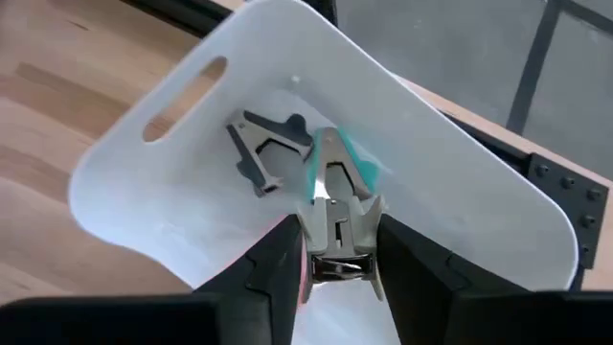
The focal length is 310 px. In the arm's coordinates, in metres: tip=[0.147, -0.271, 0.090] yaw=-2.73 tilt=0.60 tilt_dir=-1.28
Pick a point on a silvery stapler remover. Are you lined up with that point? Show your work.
Silvery stapler remover: pixel (333, 222)
Going straight down, the gripper lands at: (342, 224)
Error right in the image ≈ -0.003 m
Error up in the image ≈ 0.000 m
Image right, in the arm's axes = (cos(yaw), sin(yaw)) = (cos(-2.73), sin(-2.73)) = (-0.916, -0.400)
Image up, in the arm's axes = (-sin(yaw), cos(yaw)) = (0.400, -0.916)
Move = error right · image right + error up · image up = -0.003 · (-0.916, -0.400) + 0.000 · (0.400, -0.916) = (0.003, 0.001) m
Target = tip + move = (0.147, -0.271) + (0.003, 0.001) = (0.150, -0.270) m
Distance to move = √(0.003² + 0.001²) = 0.003 m
Lined up (within 0.02 m)? 0.003 < 0.02, so yes
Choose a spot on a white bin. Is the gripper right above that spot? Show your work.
White bin: pixel (450, 182)
Going straight down, the gripper lands at: (342, 224)
Error right in the image ≈ 0.076 m
Error up in the image ≈ 0.029 m
Image right, in the arm's axes = (cos(yaw), sin(yaw)) = (cos(-2.73), sin(-2.73)) = (-0.916, -0.400)
Image up, in the arm's axes = (-sin(yaw), cos(yaw)) = (0.400, -0.916)
Move = error right · image right + error up · image up = 0.076 · (-0.916, -0.400) + 0.029 · (0.400, -0.916) = (-0.058, -0.057) m
Target = tip + move = (0.147, -0.271) + (-0.058, -0.057) = (0.089, -0.328) m
Distance to move = √((-0.058)² + (-0.057)²) = 0.081 m
Lined up (within 0.02 m)? 0.081 ≥ 0.02, so no
